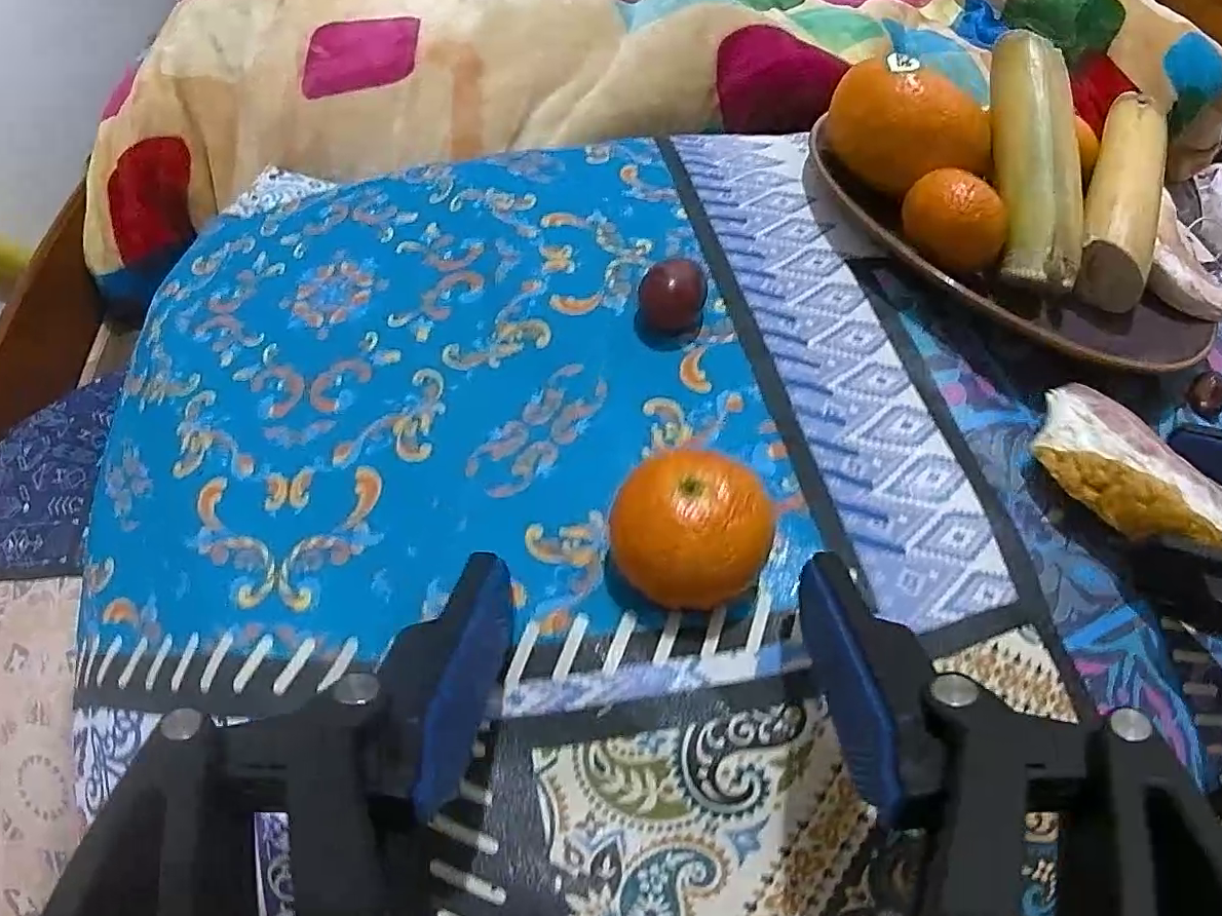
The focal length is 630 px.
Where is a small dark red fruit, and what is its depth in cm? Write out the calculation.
Location: (670, 289)
Edge pixels: (672, 259), (672, 334)
Apparent size = 334 - 259 = 75 px
Actual size ≈ 2.2 cm
Distance = focal length · actual size / apparent size = 630 · 2.2 / 75 = 18.5 cm
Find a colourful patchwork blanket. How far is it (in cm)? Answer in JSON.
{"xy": [350, 47], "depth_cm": 38.0}
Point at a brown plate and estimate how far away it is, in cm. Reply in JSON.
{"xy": [1155, 340], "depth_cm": 18.4}
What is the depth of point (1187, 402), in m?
0.181
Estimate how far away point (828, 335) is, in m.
0.188
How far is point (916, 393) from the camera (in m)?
0.173
